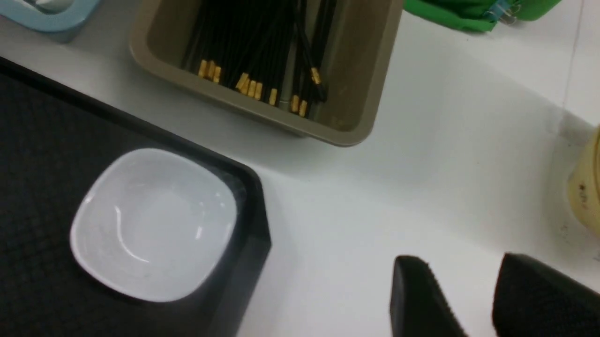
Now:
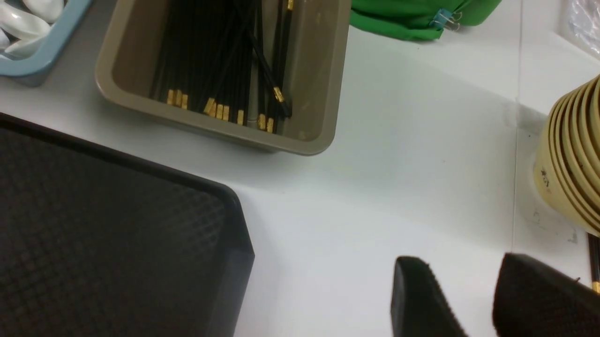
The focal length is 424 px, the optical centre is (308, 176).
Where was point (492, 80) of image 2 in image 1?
[542, 82]
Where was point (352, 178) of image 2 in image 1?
[382, 173]
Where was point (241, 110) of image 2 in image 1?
[274, 89]
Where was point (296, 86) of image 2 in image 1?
[334, 68]
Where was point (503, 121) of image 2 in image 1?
[548, 128]
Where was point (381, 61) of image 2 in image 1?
[426, 49]
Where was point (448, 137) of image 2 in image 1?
[488, 140]
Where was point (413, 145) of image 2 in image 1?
[450, 144]
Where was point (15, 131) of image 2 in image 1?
[36, 87]
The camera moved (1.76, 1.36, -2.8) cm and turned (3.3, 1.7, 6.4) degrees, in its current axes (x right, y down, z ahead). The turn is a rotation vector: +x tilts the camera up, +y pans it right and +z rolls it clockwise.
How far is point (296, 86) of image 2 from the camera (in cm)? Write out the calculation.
In image 1: (334, 68)
Lens distortion: small
Without the rotation = (334, 68) rotated by (-3.3, -1.7, -6.4) degrees = (310, 92)
Parallax in x = 310 − 296 = 14 px
Pixels from centre = 310 − 308 = 2 px
Depth = (focal length × move right − pixels from centre × move ahead) / parallax = (424 × 1.76 − 2 × (-2.8)) / 14 = (746.24 − (-5.6)) / 14 = 751.84 / 14 = 53.7 cm
